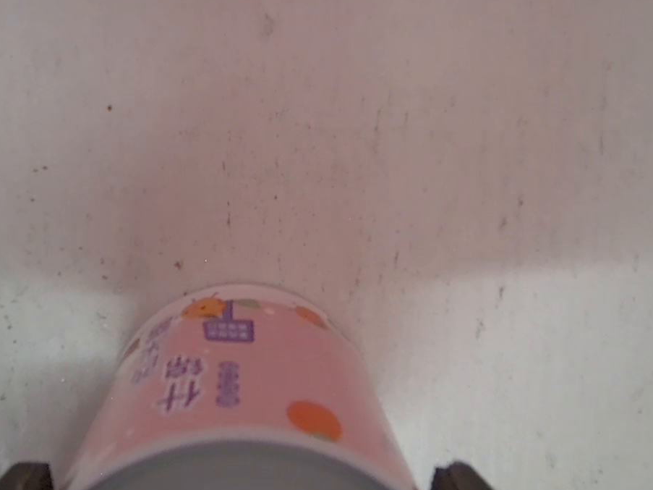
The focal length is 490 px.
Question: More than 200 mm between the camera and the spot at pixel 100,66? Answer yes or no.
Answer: No

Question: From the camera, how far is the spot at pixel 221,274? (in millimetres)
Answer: 128

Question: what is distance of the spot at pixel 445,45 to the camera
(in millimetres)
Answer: 124

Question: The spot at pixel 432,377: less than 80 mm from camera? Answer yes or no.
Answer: No

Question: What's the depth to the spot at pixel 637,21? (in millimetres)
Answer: 131

